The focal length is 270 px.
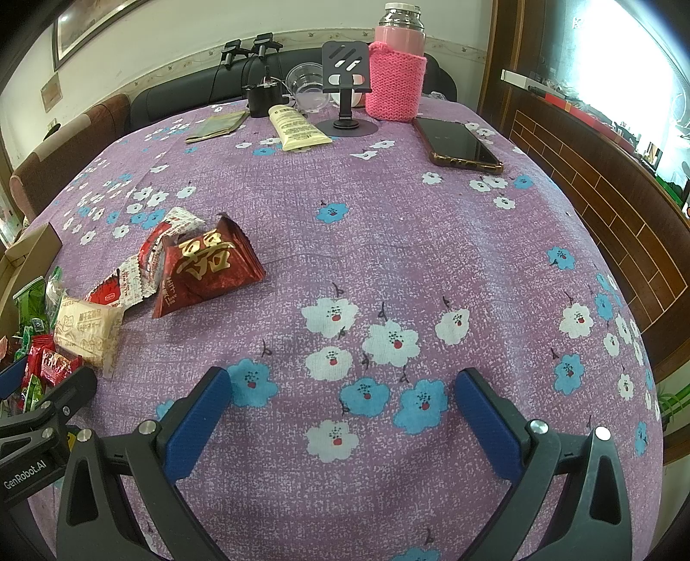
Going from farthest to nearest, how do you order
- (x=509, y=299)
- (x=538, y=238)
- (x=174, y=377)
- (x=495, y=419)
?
(x=538, y=238), (x=509, y=299), (x=174, y=377), (x=495, y=419)

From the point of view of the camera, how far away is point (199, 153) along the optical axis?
26.9 centimetres

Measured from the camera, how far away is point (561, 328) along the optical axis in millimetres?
114

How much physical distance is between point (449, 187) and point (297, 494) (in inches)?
8.98

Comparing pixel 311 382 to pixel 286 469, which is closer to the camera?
pixel 286 469

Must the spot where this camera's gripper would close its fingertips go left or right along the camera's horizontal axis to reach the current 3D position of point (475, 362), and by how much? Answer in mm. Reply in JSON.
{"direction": "right", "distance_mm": 61}

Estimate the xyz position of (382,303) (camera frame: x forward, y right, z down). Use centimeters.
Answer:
(13.4, 2.0, 0.6)

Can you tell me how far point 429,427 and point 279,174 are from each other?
221 mm

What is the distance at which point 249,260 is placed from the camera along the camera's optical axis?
13.4 centimetres

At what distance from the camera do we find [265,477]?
0.085 metres

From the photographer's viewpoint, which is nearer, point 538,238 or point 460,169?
point 538,238

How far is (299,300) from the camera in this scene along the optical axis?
0.136 meters

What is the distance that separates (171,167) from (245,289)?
0.244 metres

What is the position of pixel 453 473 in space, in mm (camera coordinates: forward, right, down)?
(84, 45, 74)

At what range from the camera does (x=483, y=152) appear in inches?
8.91

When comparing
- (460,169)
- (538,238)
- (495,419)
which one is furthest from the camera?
(460,169)

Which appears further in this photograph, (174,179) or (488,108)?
(488,108)

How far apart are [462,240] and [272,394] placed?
144mm

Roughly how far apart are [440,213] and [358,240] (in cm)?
6.6

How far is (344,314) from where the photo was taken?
13.2cm

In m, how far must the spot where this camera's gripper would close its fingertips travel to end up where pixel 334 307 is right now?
0.030

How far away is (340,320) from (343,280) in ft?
0.083

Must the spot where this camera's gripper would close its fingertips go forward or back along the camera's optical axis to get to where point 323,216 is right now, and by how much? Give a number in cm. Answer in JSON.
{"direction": "forward", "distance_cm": 5.0}

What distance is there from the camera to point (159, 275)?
0.142 metres

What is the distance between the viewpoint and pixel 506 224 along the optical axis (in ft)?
0.551

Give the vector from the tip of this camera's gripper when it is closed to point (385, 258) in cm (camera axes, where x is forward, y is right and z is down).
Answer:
(2.3, 2.4, -5.6)

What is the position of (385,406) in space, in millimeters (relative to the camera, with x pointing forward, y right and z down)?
(104, 18, 48)
